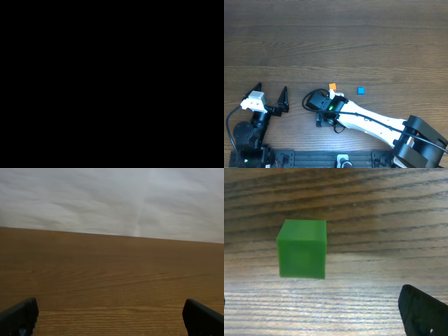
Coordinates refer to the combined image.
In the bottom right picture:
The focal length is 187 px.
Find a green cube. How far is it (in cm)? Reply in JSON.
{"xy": [302, 248], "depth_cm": 9.7}
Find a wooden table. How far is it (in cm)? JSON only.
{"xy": [415, 199], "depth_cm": 10.8}
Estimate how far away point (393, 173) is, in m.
0.102
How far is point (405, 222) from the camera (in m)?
0.115
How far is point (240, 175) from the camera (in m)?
0.107
